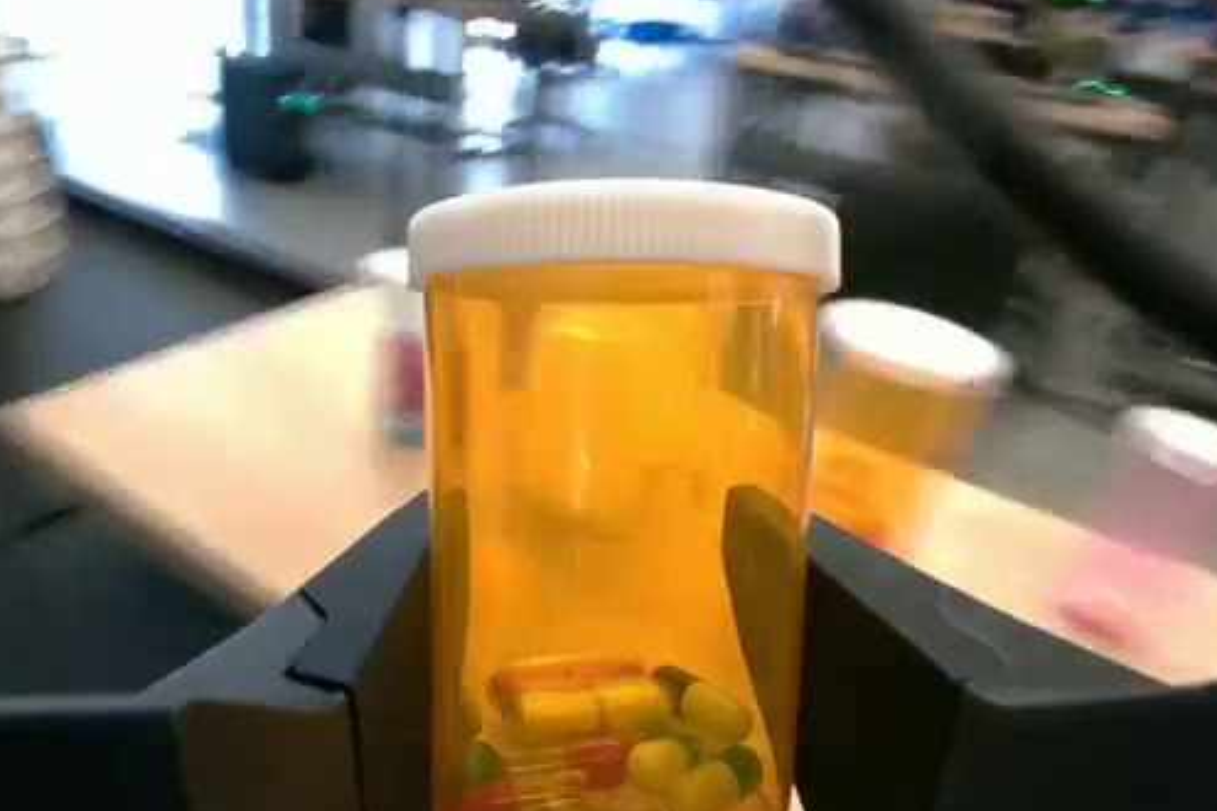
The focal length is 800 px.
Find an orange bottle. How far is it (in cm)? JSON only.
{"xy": [620, 512], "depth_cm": 7.3}
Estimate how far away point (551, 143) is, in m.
3.634
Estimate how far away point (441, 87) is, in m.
3.283
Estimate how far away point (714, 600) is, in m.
0.076
